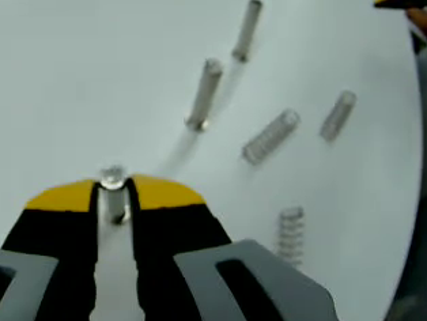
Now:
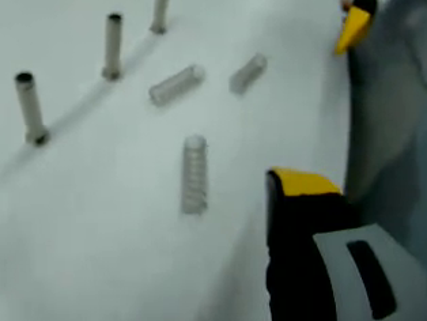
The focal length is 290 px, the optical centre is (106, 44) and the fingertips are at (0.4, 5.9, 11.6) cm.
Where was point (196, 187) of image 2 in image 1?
[290, 262]
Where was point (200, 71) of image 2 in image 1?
[293, 117]
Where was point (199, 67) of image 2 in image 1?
[292, 112]
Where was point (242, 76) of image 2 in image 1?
[333, 119]
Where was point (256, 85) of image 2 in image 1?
[346, 127]
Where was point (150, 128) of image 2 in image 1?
[245, 191]
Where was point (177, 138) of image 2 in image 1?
[274, 204]
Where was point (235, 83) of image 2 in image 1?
[326, 128]
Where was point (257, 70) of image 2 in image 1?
[346, 109]
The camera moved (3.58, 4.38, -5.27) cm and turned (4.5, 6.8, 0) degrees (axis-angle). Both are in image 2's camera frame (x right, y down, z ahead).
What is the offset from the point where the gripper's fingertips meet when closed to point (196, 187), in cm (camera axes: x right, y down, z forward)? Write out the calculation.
In image 1: (290, 262)
Lens distortion: too large to triangulate
Depth: about 16.1 cm
Right of the camera: about 5.7 cm
Down from the camera: about 9.0 cm
From the fingertips = (right, down, depth) - fingertips = (5.7, 9.0, 16.1) - (0.4, 5.9, 11.6) = (5.3, 3.1, 4.5) cm
Would closing now pinch that exact spot? no
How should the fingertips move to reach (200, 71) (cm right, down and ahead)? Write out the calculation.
In image 1: (293, 117)
Lens distortion: too large to triangulate
Depth: about 23.5 cm
Right of the camera: about 7.9 cm
Down from the camera: about 2.2 cm
From the fingertips = (right, down, depth) - fingertips = (7.9, 2.2, 23.5) - (0.4, 5.9, 11.6) = (7.5, -3.7, 11.9) cm
Would closing now pinch that exact spot? no
